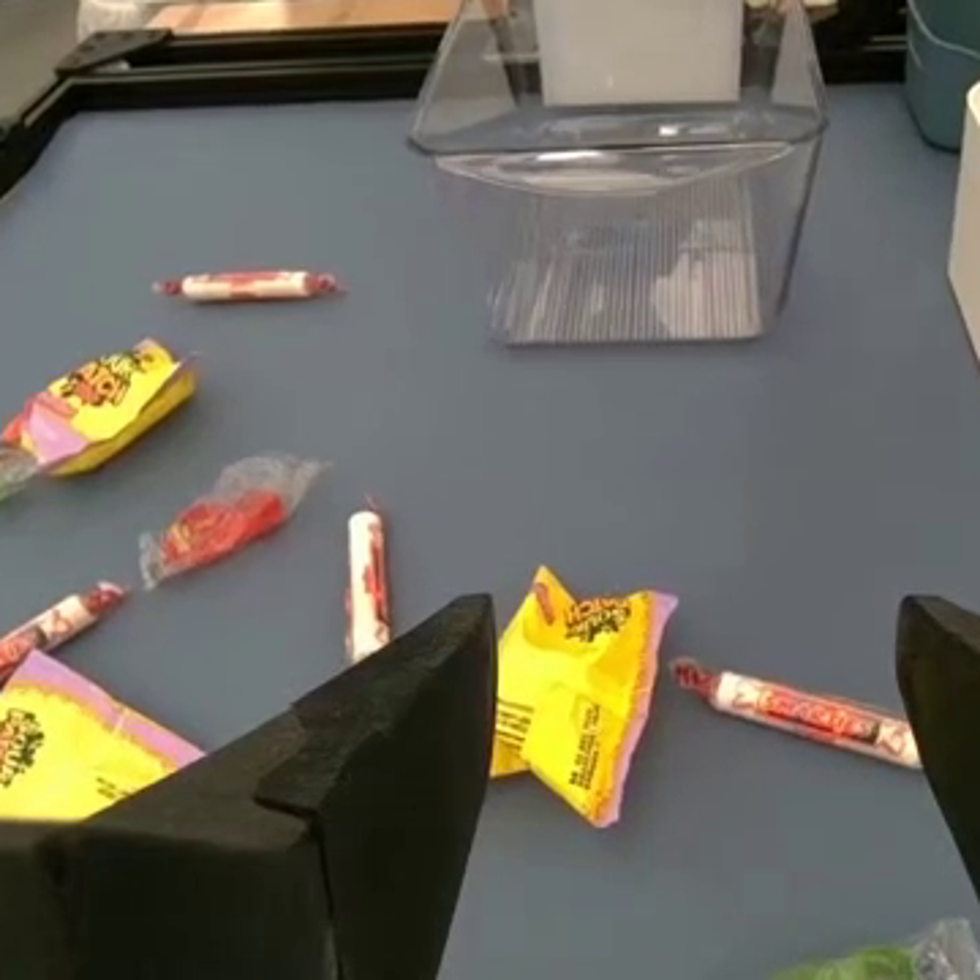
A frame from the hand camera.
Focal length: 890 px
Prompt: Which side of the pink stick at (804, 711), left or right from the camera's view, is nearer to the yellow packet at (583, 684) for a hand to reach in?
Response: left

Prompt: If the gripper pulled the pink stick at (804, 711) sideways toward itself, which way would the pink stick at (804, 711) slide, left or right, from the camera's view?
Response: left

